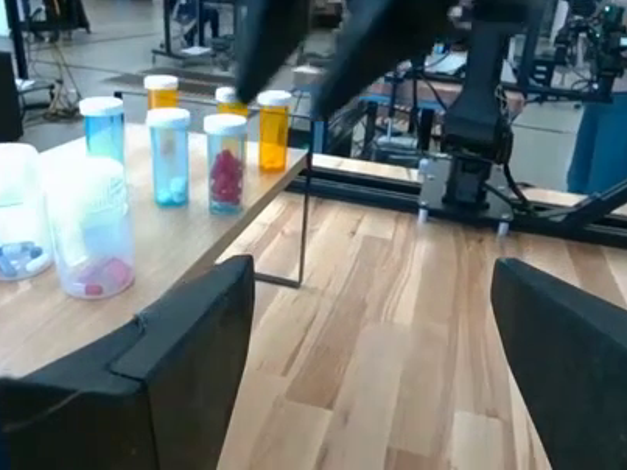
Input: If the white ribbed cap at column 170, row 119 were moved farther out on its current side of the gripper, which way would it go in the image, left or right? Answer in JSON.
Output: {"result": "left"}
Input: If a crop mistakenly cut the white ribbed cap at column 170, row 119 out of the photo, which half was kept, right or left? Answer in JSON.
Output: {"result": "right"}
